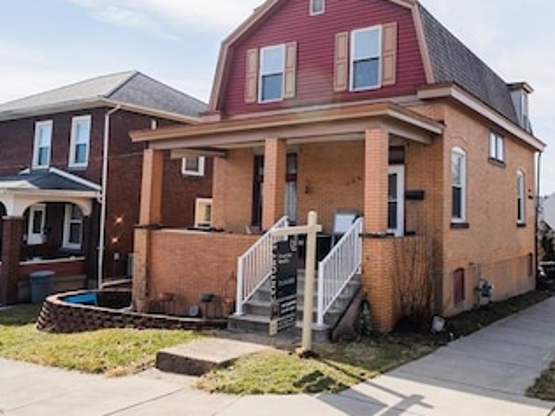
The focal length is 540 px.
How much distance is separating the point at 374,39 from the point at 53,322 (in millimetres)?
10267

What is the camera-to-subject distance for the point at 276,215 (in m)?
11.8

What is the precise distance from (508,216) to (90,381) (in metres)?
13.3

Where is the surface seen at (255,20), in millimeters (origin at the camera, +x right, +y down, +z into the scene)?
(-598, -5492, 15662)

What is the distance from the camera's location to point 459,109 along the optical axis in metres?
12.6

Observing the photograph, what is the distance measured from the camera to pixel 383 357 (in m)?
8.63

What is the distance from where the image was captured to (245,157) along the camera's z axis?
1578 centimetres

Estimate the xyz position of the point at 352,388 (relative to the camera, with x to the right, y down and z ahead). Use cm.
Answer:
(102, 238, 722)

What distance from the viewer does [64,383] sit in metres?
8.44

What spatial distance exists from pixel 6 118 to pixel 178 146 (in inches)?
554

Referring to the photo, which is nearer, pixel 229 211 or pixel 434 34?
pixel 434 34

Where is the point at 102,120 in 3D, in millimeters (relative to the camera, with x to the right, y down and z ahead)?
(-6398, -3353, 21371)

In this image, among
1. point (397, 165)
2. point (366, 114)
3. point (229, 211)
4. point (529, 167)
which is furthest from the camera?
point (529, 167)

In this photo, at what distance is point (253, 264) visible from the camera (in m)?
11.1

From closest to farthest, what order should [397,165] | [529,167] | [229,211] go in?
[397,165], [229,211], [529,167]

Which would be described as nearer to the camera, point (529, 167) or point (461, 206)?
point (461, 206)

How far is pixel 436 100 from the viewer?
39.3ft

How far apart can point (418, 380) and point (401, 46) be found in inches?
333

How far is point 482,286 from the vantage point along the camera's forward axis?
1381cm

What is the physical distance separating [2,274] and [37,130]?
280 inches

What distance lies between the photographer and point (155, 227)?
14224mm

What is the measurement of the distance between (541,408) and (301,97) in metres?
10.4
